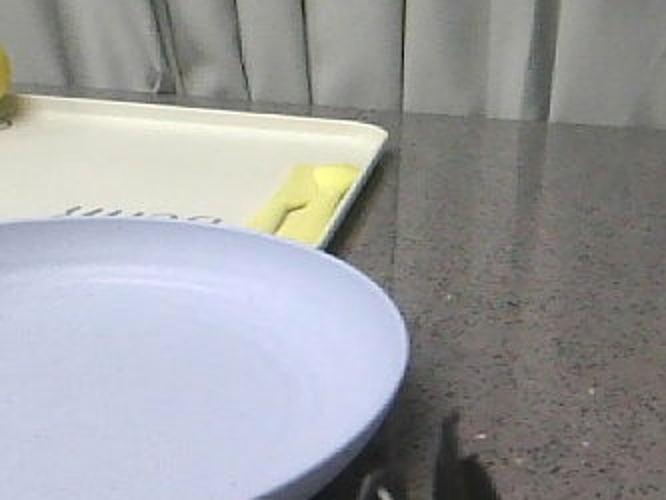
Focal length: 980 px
(1) The point at (493,31) is how far from the camera?
(A) 133.7 cm (B) 39.1 cm (C) 72.3 cm
Solution: C
(2) If I drew a straight line from the point at (493,31) to the point at (85,91), how long would it be?
(A) 71.3 cm (B) 32.1 cm (C) 21.6 cm (D) 47.9 cm
Solution: B
(3) How far would I have to move to get from the point at (341,143) to the point at (305,107) in a straight line?
(A) 7.6 cm (B) 13.9 cm (C) 4.1 cm
Solution: B
(4) Work out how far the point at (159,443) is from the camera's viewpoint.
(A) 31.0 cm (B) 20.4 cm
Solution: A
(5) Answer this for the image: the point at (45,367) closer to the camera than the point at (85,91)?
(A) No (B) Yes
Solution: B
(6) Find the distance between the point at (341,143) and the camera.
(A) 42.8 cm (B) 63.6 cm
Solution: B
